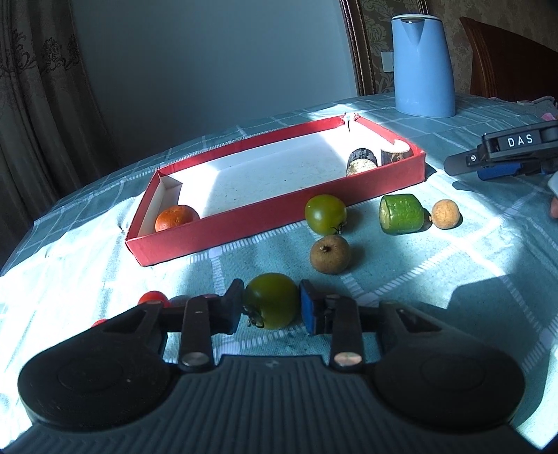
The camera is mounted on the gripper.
Query: At what distance from the camera does the red tray at [275, 213] appear?
Result: Roughly 22.9 cm.
Query: does the small tan ball at [445, 214] sit further than 38 cm away from the lens
Return a boolean.
Result: False
Query: Which is nearer to the camera, would you say: the green cut chunk at [401, 214] or the spot at pixel [269, 139]?
Result: The green cut chunk at [401, 214].
Query: For this image, is the camera closer to the green tomato at [271, 300] or not, when compared with the brown fruit at [330, 254]? Return a boolean.
Result: True
Query: Figure out whether the tablecloth at [436, 272] or the orange at [176, 218] is nearer the camera.
Result: The tablecloth.
Query: Quick one: the spot at pixel [445, 46] nearer the lens than the spot at pixel [383, 221]? Return a boolean.
Result: False
Query: what is distance of the spot at pixel [300, 218] to the camera
Result: Roughly 23.9 cm.
